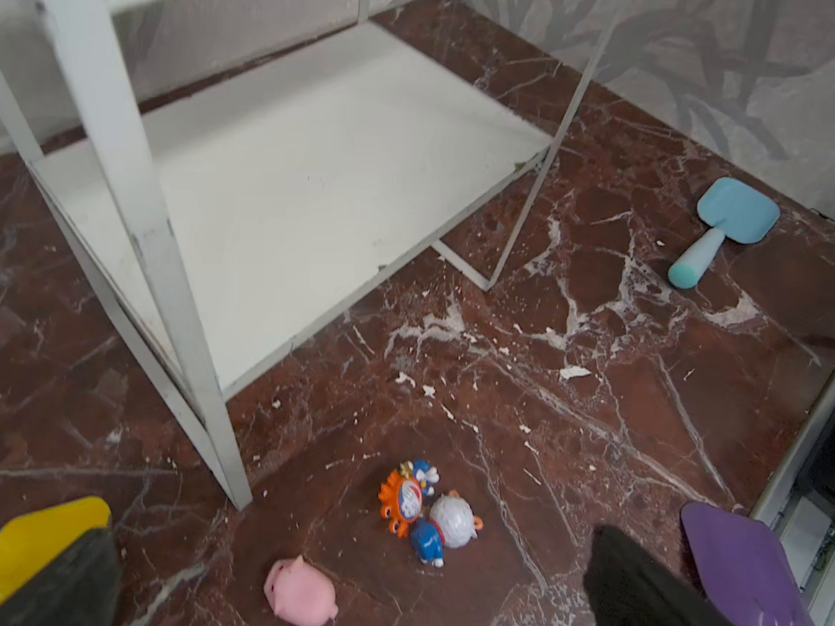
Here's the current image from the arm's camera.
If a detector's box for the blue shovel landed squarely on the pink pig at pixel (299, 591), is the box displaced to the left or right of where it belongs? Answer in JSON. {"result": "left"}
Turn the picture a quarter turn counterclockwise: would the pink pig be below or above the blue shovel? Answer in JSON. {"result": "below"}
